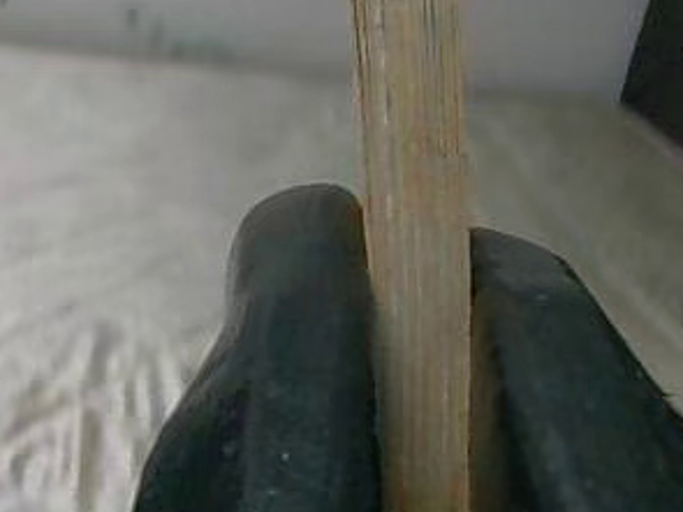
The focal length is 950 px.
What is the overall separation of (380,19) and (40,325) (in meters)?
0.77

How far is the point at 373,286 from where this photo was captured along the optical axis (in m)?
0.07

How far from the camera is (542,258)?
0.08 meters

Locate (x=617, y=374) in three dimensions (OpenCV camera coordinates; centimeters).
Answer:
(1.9, 0.8, 6.7)

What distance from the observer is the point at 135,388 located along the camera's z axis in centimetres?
75.1

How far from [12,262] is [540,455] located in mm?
862

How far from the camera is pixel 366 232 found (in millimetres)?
76

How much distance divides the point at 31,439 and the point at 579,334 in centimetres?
66.7

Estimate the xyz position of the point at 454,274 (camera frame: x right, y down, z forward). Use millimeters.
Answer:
(9, 1, 73)

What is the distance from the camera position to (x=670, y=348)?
0.96m

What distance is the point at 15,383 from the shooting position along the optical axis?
0.73 meters

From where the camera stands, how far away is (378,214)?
0.243 feet

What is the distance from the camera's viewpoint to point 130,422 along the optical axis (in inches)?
28.17

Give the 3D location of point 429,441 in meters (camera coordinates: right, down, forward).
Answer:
(0.007, 0.014, 0.072)

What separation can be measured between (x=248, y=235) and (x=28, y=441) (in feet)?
2.10

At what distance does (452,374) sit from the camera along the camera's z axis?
7.2 centimetres
